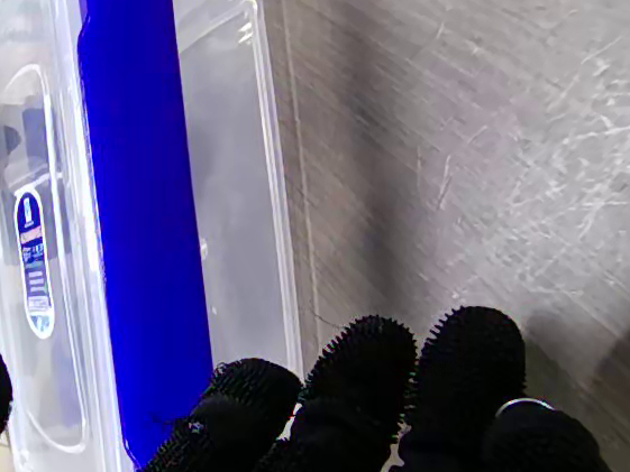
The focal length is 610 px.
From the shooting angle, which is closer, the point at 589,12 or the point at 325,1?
the point at 589,12

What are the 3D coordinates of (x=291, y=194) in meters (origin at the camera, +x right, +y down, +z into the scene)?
(-0.009, -0.013, 0.202)

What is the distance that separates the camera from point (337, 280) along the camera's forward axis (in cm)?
18.9

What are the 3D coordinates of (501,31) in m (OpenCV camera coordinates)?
(0.038, -0.043, 0.148)

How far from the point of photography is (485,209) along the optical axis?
15.3 cm

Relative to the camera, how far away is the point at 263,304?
0.710 ft

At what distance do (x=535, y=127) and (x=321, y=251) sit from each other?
7.2cm

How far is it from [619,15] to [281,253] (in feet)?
0.366

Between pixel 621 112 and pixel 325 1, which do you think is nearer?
pixel 621 112

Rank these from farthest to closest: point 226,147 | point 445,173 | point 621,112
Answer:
point 226,147 → point 445,173 → point 621,112

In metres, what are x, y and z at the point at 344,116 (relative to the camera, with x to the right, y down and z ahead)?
(0.007, -0.033, 0.183)

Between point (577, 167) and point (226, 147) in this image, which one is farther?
point (226, 147)

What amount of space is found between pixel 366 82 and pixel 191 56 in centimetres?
9.3

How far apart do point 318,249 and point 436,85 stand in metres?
0.059

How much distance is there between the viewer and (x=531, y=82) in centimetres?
14.3

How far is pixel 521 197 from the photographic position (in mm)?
146

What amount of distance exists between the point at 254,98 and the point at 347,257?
0.067 meters

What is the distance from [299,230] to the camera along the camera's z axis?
20.0 centimetres

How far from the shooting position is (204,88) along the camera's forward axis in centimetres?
23.6

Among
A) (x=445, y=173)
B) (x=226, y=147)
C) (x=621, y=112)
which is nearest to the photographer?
(x=621, y=112)

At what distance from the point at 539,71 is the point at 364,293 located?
2.81 inches

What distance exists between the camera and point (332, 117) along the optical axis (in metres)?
0.187

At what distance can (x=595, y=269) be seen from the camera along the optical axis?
136 mm
